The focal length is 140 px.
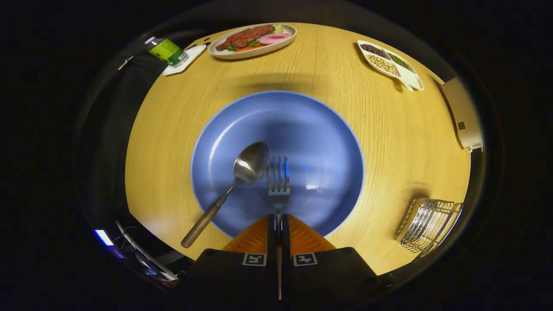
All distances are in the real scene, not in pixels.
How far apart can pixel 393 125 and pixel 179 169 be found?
361 millimetres

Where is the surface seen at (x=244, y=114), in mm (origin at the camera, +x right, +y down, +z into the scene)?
(-47, -72, 177)

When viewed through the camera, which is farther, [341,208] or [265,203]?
[265,203]

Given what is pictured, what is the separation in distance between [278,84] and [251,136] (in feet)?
0.356

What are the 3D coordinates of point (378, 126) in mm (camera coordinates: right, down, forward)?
(141, -57, 162)

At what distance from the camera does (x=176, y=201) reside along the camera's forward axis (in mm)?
200

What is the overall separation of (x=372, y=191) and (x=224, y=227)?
0.655 ft

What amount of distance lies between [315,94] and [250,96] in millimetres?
93

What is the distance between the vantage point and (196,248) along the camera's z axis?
0.187 metres

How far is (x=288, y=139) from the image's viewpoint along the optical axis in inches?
6.84

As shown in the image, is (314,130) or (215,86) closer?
(314,130)

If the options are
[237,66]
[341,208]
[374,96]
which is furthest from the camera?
[237,66]

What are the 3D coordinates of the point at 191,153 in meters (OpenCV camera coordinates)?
(-0.147, -0.014, 0.203)

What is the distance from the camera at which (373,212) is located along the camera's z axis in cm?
15.1

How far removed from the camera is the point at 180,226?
19.3 centimetres

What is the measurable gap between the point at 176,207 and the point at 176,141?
0.465 feet

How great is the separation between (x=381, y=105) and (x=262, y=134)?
0.629 ft

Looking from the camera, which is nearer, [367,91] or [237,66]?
[367,91]

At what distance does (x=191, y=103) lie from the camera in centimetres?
21.6

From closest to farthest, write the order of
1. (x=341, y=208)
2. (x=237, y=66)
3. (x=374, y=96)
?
(x=341, y=208)
(x=374, y=96)
(x=237, y=66)

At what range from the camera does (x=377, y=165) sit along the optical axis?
15.8 cm

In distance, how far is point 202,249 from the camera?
0.185m

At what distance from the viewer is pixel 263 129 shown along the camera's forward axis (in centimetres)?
17.8
